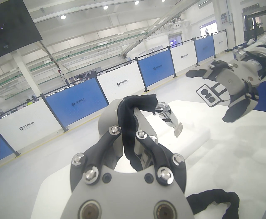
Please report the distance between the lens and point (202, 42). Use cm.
386 cm
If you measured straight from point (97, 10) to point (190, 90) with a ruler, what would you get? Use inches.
221 in
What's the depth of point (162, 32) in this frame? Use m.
6.20 m
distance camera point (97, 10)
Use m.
4.45 m
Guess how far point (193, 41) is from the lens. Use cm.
373 cm
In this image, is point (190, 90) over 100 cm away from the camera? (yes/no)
yes
